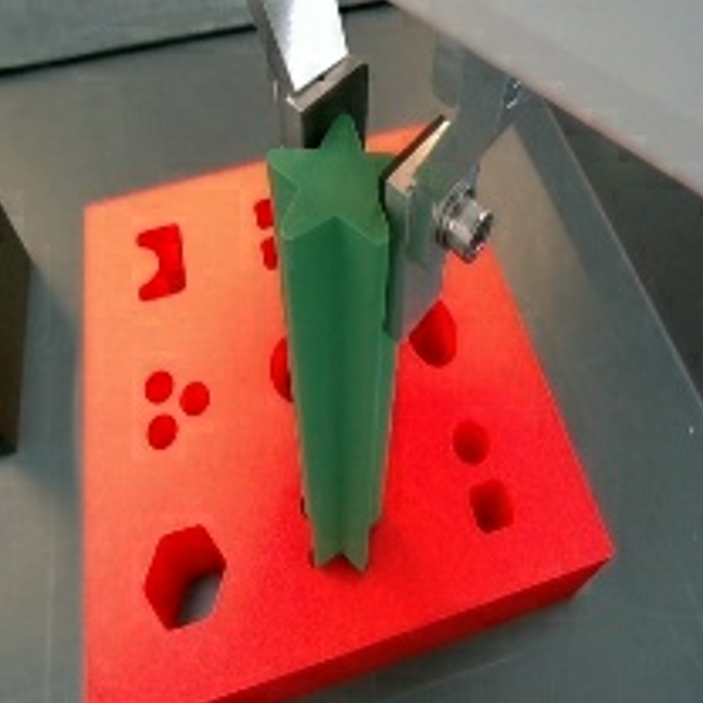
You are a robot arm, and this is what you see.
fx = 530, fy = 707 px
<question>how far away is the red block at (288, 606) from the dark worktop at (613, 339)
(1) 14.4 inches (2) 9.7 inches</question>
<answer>2</answer>
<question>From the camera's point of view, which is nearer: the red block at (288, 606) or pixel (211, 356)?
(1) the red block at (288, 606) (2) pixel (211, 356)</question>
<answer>1</answer>
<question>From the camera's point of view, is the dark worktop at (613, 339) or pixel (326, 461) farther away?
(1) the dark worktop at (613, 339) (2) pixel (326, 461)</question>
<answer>1</answer>
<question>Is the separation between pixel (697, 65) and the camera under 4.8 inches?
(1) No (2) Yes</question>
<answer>2</answer>
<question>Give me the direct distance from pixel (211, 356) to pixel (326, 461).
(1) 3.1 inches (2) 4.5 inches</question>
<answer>2</answer>
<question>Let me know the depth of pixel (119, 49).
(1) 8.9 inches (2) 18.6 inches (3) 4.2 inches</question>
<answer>2</answer>
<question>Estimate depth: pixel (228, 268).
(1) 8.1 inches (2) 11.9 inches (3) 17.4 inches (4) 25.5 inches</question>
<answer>2</answer>
